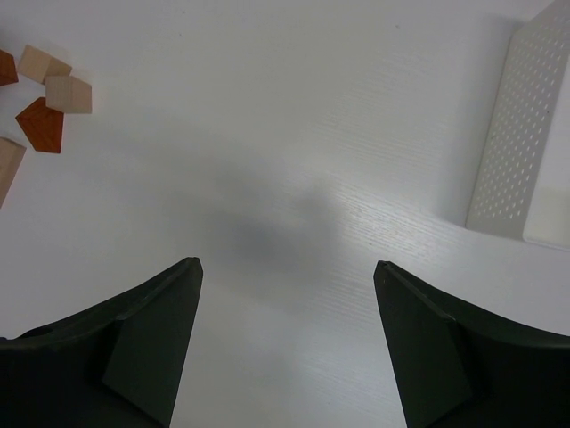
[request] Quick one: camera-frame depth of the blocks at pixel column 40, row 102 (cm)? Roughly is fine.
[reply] 36
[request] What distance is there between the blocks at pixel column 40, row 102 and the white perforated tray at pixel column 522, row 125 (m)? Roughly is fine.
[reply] 0.47
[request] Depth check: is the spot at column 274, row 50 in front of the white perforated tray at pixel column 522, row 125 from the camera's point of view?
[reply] No
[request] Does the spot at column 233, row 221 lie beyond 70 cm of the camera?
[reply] No
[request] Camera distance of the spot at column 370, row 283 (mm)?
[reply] 361
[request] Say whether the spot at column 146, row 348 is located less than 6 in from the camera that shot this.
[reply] Yes
